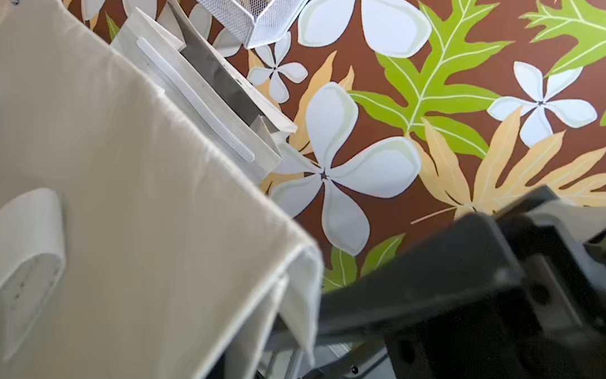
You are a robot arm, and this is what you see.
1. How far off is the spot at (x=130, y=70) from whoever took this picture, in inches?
Roughly 3.8 inches.
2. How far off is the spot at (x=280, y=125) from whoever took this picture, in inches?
Roughly 15.1 inches.
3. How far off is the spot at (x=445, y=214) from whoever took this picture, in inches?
Roughly 23.7 inches.
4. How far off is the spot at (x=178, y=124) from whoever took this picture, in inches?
Roughly 3.3 inches.
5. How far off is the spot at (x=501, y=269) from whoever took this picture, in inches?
Roughly 4.6 inches.
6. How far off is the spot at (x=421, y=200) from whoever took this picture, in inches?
Roughly 23.8 inches.
